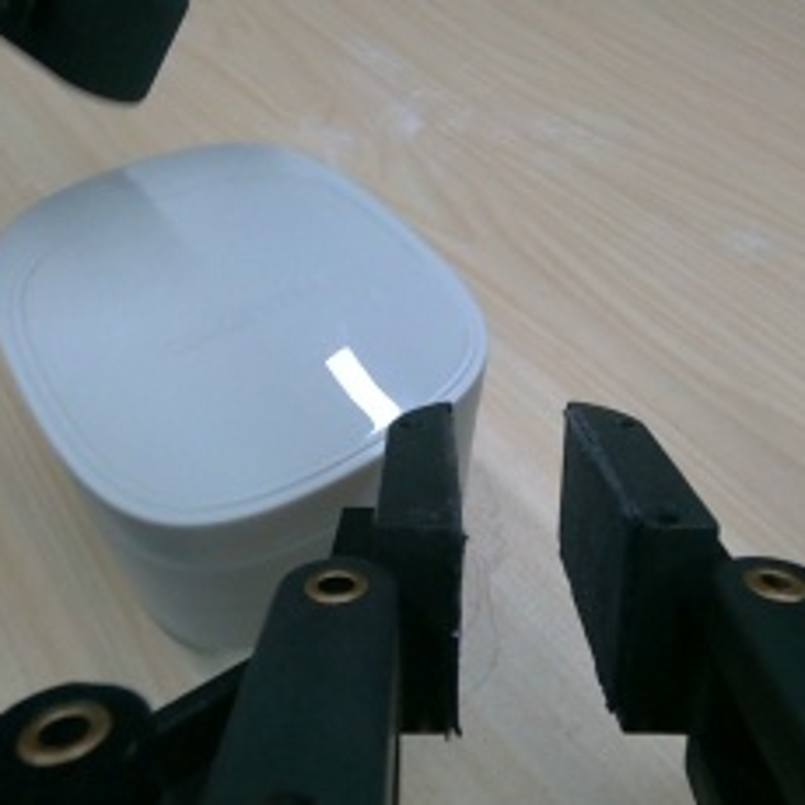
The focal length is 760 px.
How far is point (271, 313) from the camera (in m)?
0.130
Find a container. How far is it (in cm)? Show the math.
Pixel: (232, 369)
Edge pixels: (71, 472), (418, 237)
Size in pixels = √((418 - 71)² + (472 - 237)²) = 419 px
Real size ≈ 7.4 cm
Distance from the camera = focal length · real size / size in pixels = 760 · 7.4 / 419 = 13.4 cm
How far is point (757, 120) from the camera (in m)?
0.407
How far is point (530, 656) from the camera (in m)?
0.216
